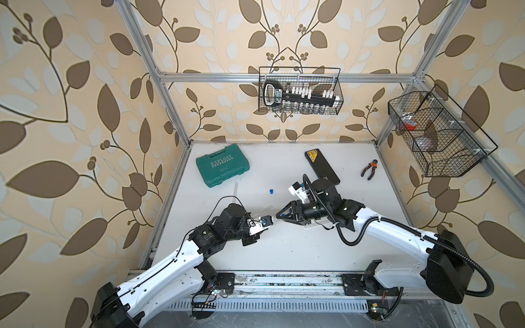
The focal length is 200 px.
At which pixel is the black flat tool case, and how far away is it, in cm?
(318, 163), 110.7 cm
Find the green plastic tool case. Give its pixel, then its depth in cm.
(215, 167), 104.8 cm
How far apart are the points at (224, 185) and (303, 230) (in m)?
0.448
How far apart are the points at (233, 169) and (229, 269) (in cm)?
45.8
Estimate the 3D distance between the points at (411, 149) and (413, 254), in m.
0.454
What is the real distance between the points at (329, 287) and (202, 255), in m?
0.512
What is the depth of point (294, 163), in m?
1.122
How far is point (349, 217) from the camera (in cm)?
57.0
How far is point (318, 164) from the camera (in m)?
1.105
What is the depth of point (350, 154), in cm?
116.4
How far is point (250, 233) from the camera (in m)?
0.669
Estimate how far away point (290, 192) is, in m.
0.741
